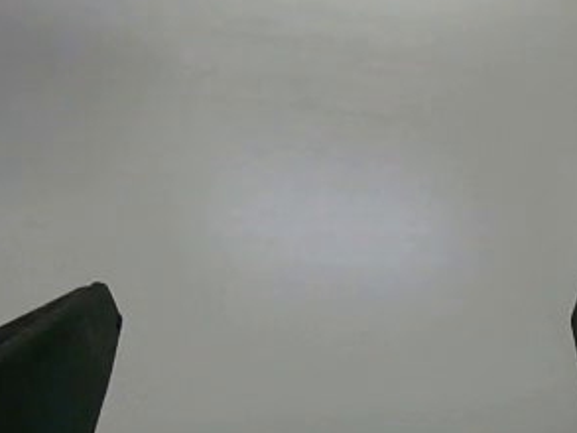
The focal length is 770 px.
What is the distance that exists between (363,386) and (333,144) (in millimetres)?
135

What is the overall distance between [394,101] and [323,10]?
5.2 cm

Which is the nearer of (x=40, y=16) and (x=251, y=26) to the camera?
(x=40, y=16)

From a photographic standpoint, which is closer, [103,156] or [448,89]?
[103,156]

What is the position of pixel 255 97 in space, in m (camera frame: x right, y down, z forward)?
(-0.013, -0.047, 0.310)

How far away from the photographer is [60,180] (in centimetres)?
30.0

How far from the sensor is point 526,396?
0.438 metres

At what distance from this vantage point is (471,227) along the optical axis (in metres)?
0.373

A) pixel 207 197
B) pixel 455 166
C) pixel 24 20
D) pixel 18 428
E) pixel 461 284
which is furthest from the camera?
pixel 461 284

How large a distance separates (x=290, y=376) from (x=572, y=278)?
164 millimetres

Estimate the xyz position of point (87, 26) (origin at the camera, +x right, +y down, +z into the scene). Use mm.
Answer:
(-70, -67, 280)

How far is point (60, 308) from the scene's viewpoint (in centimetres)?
13.5

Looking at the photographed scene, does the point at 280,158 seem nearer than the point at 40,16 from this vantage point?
No

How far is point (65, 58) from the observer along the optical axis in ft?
0.925

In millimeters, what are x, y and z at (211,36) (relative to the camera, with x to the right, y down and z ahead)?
(-28, -68, 294)

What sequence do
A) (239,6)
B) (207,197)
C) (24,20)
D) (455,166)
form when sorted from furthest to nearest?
(455,166), (207,197), (239,6), (24,20)

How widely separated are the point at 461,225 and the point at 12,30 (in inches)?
8.42

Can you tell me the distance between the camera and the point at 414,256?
14.52 inches

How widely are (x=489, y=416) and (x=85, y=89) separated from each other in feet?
0.941

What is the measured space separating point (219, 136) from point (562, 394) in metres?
0.272

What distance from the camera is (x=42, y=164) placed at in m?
0.295

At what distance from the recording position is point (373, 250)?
0.359m

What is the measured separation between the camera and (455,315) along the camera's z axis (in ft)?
1.289
